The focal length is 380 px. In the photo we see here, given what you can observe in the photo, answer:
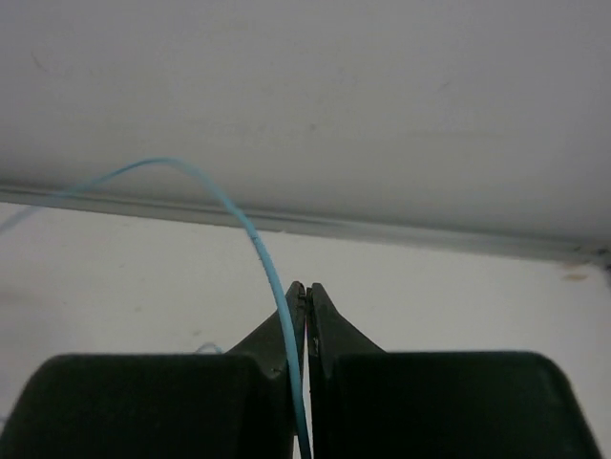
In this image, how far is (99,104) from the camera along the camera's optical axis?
1.802 feet

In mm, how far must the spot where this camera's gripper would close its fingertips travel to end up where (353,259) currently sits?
398

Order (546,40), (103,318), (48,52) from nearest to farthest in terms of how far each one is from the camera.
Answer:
(546,40) < (103,318) < (48,52)

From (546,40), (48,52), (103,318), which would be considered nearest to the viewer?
(546,40)

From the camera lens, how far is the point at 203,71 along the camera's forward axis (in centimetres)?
49.4

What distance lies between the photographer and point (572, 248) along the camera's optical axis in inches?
23.06

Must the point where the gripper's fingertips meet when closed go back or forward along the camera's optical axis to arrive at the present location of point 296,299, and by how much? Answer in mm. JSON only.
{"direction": "back", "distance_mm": 26}

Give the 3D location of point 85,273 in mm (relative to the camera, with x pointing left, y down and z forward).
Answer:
(311, 56, 514)

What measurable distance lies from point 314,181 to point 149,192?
0.294 metres

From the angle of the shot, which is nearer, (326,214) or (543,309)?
(543,309)

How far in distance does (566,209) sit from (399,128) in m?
0.292

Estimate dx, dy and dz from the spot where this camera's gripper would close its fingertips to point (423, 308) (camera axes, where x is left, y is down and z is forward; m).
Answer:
(-0.148, 0.075, 0.336)

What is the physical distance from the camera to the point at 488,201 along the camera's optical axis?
1.880 feet

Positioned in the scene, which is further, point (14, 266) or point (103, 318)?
point (14, 266)

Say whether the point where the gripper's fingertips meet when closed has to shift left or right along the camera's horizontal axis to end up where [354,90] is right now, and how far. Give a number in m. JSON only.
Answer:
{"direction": "right", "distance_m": 0.060}

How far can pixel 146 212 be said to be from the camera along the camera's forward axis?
0.614 metres

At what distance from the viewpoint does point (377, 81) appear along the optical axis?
47.3 centimetres

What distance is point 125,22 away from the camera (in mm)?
464

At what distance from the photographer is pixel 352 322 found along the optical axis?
470mm

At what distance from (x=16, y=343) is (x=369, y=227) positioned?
1.623ft

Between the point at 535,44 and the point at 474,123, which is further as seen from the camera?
the point at 474,123

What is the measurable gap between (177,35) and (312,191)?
0.936ft

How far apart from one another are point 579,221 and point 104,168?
772 millimetres

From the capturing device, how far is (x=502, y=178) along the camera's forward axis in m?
0.542

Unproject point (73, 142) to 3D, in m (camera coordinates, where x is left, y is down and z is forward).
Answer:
(0.382, -0.146, 0.601)

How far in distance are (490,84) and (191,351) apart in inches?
18.99

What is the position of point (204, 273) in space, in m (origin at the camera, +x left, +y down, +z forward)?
(0.145, 0.057, 0.517)
